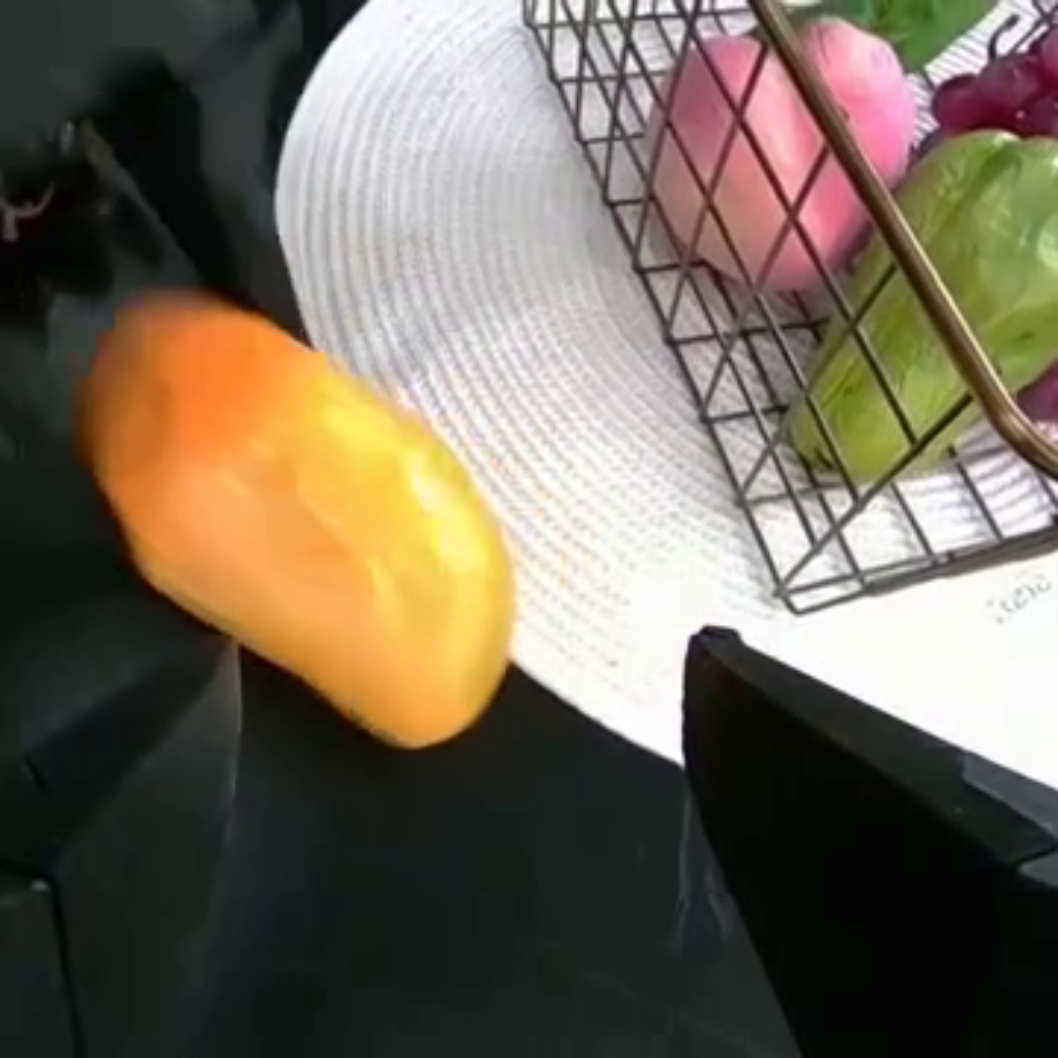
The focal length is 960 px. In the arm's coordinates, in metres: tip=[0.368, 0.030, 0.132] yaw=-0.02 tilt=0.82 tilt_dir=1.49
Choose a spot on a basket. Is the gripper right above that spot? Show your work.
Basket: at (1021, 498)
Where the gripper would land: (394, 848)
Offset right in the picture ≈ 0.193 m
Offset up in the picture ≈ 0.106 m
Picture right, in the arm's axes = (cos(yaw), sin(yaw)) = (cos(-0.02), sin(-0.02)) = (1.000, -0.020)
Picture up, in the arm's axes = (-sin(yaw), cos(yaw)) = (0.020, 1.000)
Move = offset right · picture right + offset up · picture up = 0.193 · (1.000, -0.020) + 0.106 · (0.020, 1.000) = (0.195, 0.102) m
Goal = tip + move = (0.368, 0.030) + (0.195, 0.102) = (0.563, 0.132) m
Length of the move = √(0.195² + 0.102²) = 0.220 m
Lined up (within 0.02 m)? 0.220 ≥ 0.02, so no
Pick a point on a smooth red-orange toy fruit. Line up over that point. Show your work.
Smooth red-orange toy fruit: at (301, 512)
Where the gripper would land: (394, 848)
Offset right in the picture ≈ -0.024 m
Offset up in the picture ≈ 0.060 m
Picture right, in the arm's axes = (cos(yaw), sin(yaw)) = (cos(-0.02), sin(-0.02)) = (1.000, -0.020)
Picture up, in the arm's axes = (-sin(yaw), cos(yaw)) = (0.020, 1.000)
Move = offset right · picture right + offset up · picture up = -0.024 · (1.000, -0.020) + 0.060 · (0.020, 1.000) = (-0.023, 0.060) m
Goal = tip + move = (0.368, 0.030) + (-0.023, 0.060) = (0.345, 0.090) m
Length of the move = √((-0.023)² + 0.060²) = 0.064 m
Lined up before moving (within 0.02 m)? 0.064 ≥ 0.02, so no
